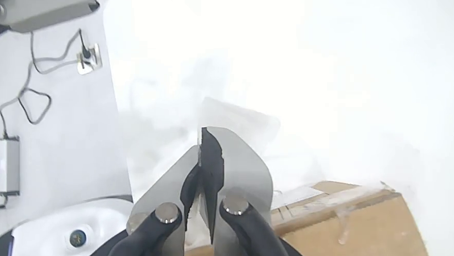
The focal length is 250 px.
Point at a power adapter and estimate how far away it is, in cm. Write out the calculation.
Pixel: (7, 168)
Edges: (5, 197), (6, 137)
Span in pixels = √((6 - 5)² + (197 - 137)²) = 60 px
True span ≈ 27.6 cm
Depth = focal length × true span / span in pixels = 250 × 27.6 / 60 = 115.0 cm
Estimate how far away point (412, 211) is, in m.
0.257
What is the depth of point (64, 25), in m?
1.156
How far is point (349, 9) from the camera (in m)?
0.286
